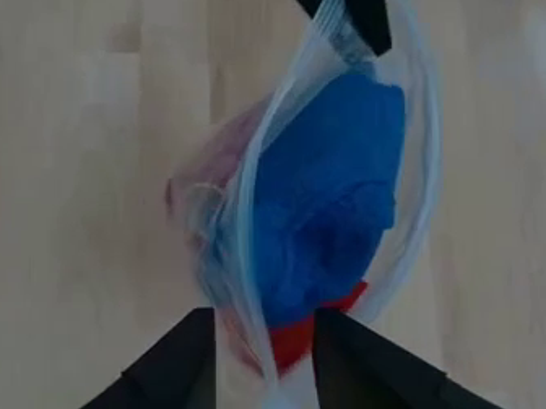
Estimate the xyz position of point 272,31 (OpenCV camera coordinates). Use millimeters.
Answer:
(-2, -110, 347)

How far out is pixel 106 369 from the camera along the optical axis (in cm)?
26.3

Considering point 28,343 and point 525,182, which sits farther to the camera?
point 525,182

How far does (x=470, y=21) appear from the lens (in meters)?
0.38

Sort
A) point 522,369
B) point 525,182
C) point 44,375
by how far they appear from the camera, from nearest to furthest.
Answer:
point 44,375 < point 522,369 < point 525,182

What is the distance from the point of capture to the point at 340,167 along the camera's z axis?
12.1cm

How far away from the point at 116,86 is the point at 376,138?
0.23 metres

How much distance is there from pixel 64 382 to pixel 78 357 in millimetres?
14

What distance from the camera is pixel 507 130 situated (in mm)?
355

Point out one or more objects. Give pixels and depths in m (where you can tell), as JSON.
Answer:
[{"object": "bright blue fabric bandage", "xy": [327, 189], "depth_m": 0.121}, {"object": "clear plastic zip bag", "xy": [405, 158]}]

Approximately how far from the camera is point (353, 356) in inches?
3.21

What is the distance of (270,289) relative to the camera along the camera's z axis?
119mm

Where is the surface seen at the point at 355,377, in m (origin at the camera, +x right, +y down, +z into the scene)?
(0.012, 0.026, 0.079)

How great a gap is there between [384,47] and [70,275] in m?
0.22

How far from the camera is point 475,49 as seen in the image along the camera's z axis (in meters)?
0.37

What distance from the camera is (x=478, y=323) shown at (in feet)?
1.01

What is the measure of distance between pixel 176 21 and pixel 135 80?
0.159 ft

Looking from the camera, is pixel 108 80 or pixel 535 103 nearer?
pixel 108 80
